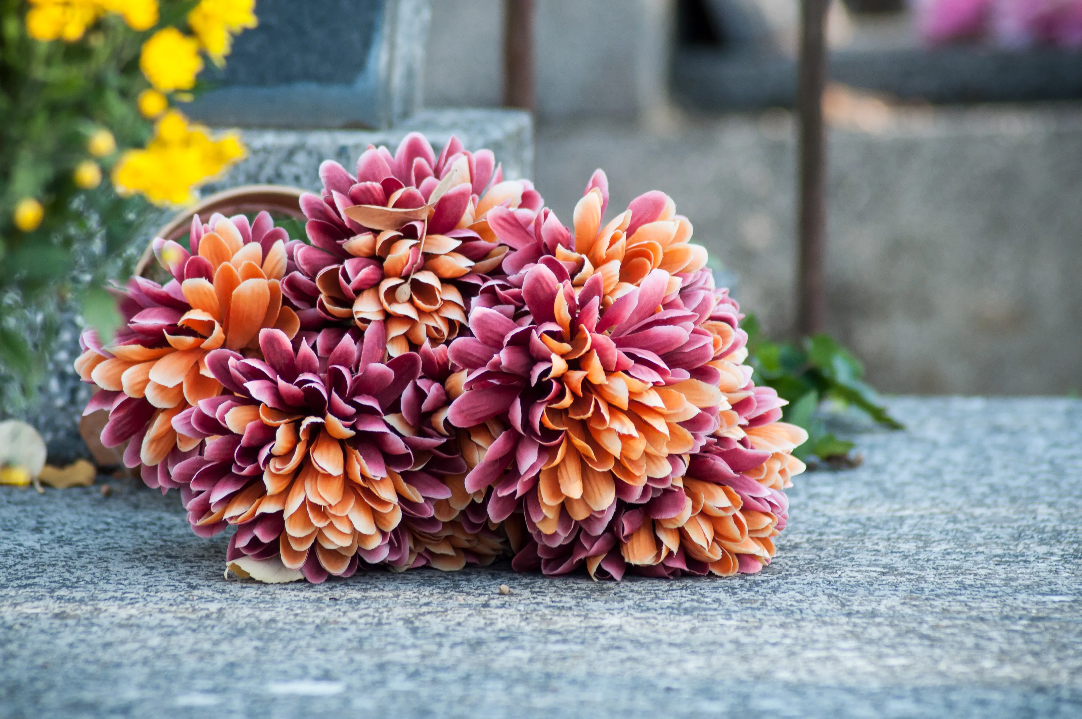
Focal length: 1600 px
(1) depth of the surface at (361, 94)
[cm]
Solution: 101.4
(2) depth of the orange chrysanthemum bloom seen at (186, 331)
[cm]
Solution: 73.2
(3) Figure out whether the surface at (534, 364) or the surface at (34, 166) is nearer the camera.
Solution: surface at (34, 166)
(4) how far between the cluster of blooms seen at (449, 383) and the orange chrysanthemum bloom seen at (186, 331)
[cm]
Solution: 12.3
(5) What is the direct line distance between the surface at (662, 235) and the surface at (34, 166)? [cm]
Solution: 28.0
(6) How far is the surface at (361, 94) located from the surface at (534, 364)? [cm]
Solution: 37.4
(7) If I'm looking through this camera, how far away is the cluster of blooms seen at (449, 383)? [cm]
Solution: 72.8
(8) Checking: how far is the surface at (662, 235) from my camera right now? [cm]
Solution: 73.2
